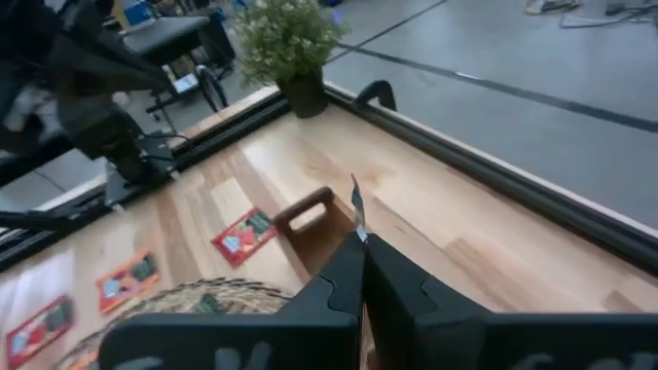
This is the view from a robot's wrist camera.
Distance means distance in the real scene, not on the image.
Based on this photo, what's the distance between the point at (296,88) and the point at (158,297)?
The distance is about 0.368 m.

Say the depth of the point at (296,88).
I'd estimate 0.560 m.

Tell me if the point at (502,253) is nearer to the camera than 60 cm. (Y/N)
Y

